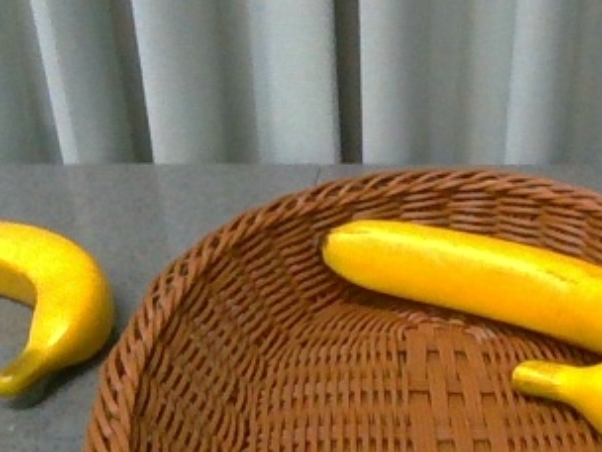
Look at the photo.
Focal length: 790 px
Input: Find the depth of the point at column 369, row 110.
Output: Roughly 65.0 cm
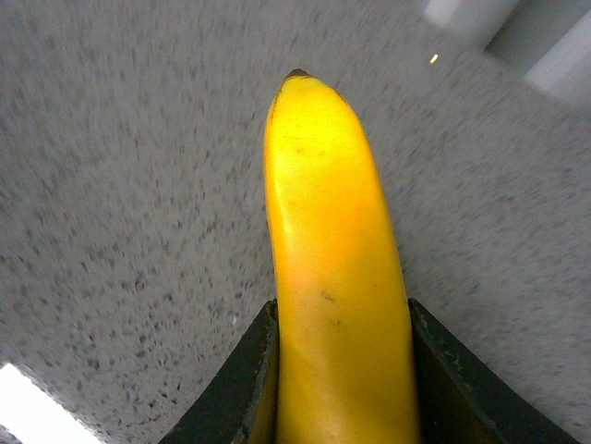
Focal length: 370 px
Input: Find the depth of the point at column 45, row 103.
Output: Roughly 16.6 cm
